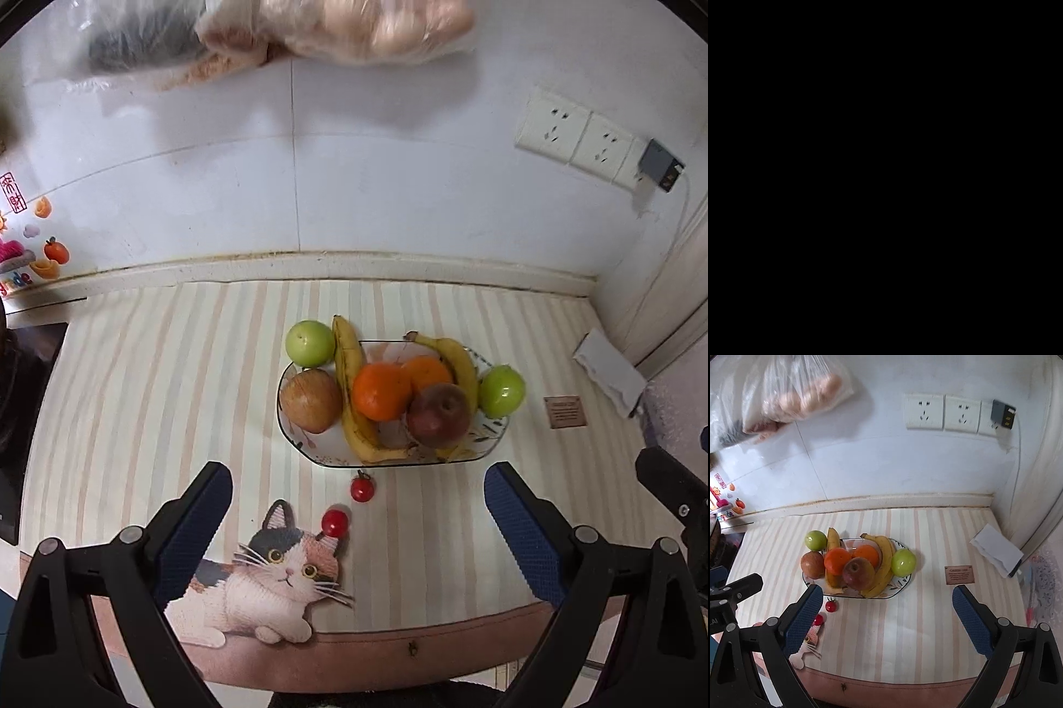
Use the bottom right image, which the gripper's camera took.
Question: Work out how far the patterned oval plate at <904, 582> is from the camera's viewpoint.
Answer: 14.0 inches

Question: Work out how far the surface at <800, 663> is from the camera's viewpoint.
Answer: 10.3 inches

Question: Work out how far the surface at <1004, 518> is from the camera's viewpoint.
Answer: 17.6 inches

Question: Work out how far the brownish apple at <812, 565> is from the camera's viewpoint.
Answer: 14.1 inches

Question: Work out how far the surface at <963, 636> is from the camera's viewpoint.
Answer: 11.0 inches

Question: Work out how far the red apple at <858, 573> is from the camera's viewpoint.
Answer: 11.9 inches

